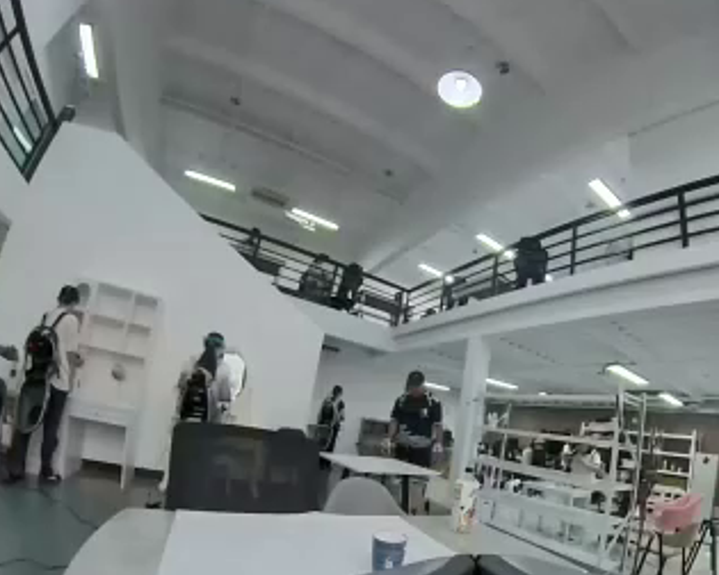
(1) If you stretched a string from the spot at [192, 466] straight to the spot at [354, 183], how long would it be?
Solution: Just about 6.35m.
(2) If you stretched a string from the spot at [713, 423] straight to the spot at [345, 331], how long would it be?
Solution: Just about 6.20m.
(3) If you stretched a string from the spot at [245, 293] straight to the spot at [553, 179], how long would it be?
Solution: Just about 4.08m.
